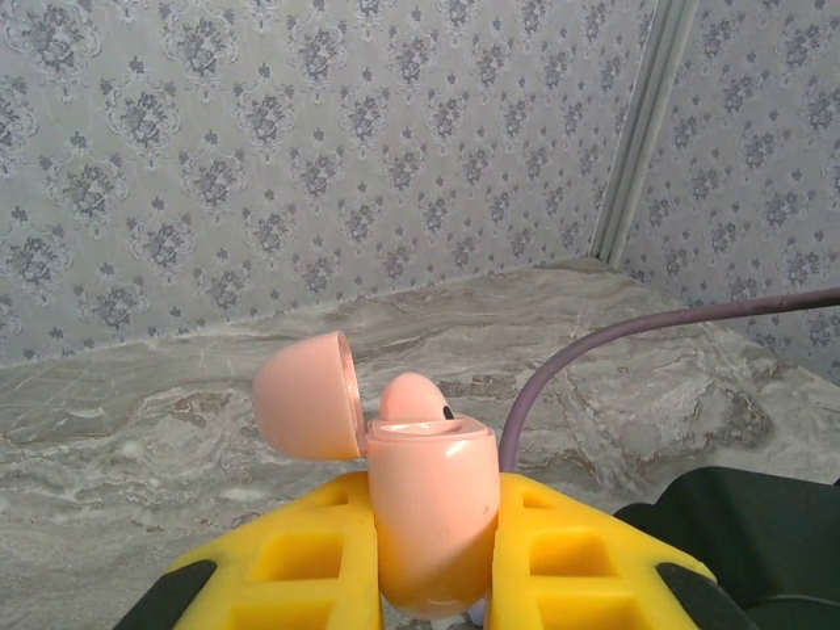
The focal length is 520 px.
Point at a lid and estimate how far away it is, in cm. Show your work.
Pixel: (305, 395)
Endpoints: (296, 343), (316, 458)
Apparent size = √((316 - 296)² + (458 - 343)²) = 117 px
Actual size ≈ 1.8 cm
Distance from the camera = focal length · actual size / apparent size = 520 · 1.8 / 117 = 8.0 cm
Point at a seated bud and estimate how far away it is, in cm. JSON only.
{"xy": [411, 397], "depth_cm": 9.9}
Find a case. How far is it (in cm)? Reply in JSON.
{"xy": [433, 492], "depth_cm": 7.1}
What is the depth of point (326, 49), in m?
0.546
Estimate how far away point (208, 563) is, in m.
0.063
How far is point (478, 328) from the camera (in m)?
0.658
